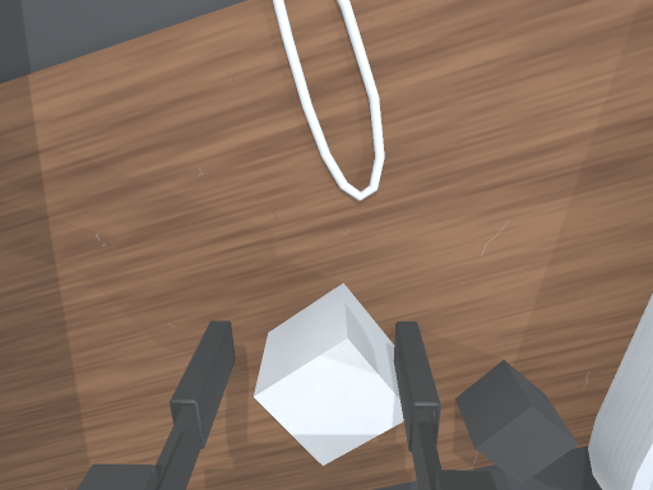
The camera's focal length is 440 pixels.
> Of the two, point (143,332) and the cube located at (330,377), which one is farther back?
point (143,332)
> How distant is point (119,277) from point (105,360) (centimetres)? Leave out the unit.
4.0
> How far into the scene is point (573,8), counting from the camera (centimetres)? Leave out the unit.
13.4
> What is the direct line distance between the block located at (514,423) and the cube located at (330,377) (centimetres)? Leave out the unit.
7.4
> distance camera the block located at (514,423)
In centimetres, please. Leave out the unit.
16.0
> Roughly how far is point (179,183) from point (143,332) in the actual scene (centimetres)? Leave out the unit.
6.6
